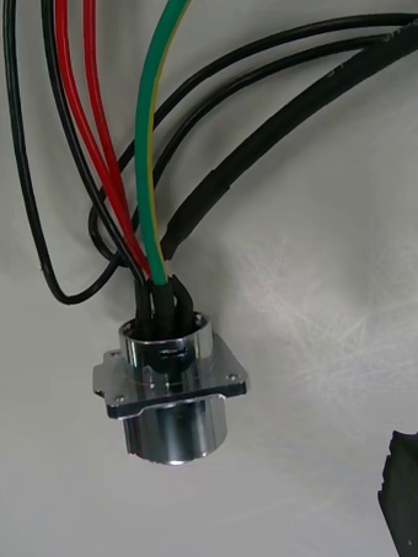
- The metal socket near column 170, row 394: more than 80 millimeters from the lens or not?
- yes
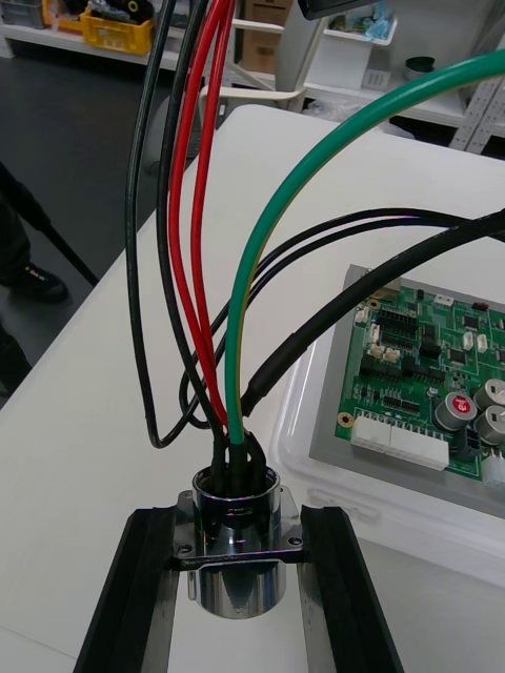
- Point column 440, row 509: more than 500 millimeters from the lens or not?
- no
